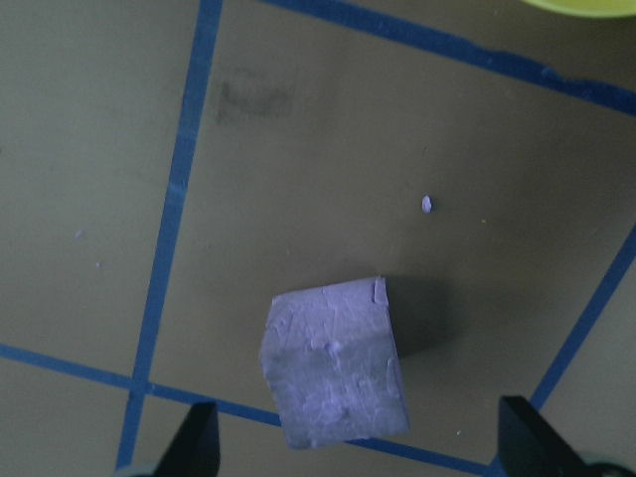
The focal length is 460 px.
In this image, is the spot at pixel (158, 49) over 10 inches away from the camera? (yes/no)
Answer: No.
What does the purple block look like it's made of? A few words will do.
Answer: Some kind of foam
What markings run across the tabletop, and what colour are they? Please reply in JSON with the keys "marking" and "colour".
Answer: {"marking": "straight crossing lines", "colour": "blue"}
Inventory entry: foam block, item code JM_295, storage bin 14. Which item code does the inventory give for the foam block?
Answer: JM_295
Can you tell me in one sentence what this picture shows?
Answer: A speckled purple block sits on a grey-brown surface marked with blue lines, with part of something yellow at the top right and dark gripper tips along the bottom edge.
